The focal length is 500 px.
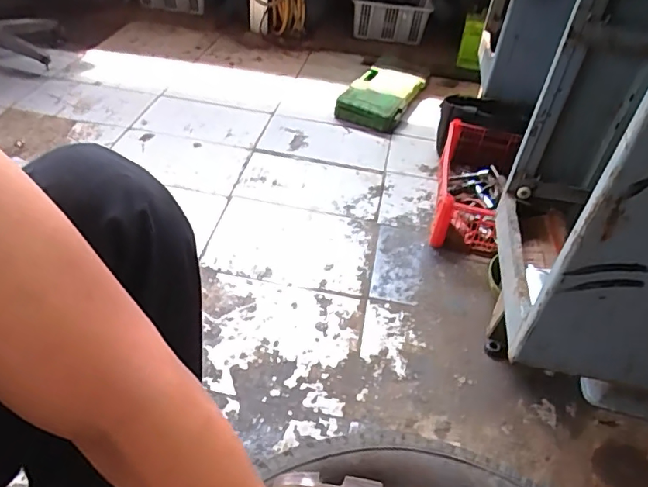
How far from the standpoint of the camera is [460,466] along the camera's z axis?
0.686m

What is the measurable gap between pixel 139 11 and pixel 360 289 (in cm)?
179.8

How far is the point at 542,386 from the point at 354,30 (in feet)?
5.432

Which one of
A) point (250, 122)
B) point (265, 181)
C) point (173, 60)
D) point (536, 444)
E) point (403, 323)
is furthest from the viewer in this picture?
point (173, 60)

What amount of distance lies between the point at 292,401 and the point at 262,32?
1.717 m

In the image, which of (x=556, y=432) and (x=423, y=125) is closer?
(x=556, y=432)

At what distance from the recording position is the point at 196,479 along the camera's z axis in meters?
0.261

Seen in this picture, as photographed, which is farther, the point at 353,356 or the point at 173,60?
the point at 173,60

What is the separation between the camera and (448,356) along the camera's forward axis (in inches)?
40.31

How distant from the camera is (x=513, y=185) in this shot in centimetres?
103.9

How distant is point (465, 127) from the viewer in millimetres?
1451

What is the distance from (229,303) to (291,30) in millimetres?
1547

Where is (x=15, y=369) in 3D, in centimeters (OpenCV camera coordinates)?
(-13.8, 5.6, 22.5)

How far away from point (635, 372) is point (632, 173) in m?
0.356

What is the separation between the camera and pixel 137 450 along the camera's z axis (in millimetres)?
249

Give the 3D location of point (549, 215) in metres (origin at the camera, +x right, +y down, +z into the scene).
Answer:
(0.470, -0.059, 1.051)

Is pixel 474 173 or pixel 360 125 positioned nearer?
pixel 474 173

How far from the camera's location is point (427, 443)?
0.723 m

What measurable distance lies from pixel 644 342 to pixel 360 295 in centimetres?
55.9

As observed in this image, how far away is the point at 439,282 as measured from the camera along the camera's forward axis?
3.850ft

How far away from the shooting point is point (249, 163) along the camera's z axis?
1458 millimetres

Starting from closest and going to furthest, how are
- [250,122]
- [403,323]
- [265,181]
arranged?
1. [403,323]
2. [265,181]
3. [250,122]

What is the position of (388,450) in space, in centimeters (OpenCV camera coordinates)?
(9.0, 28.8, 70.1)
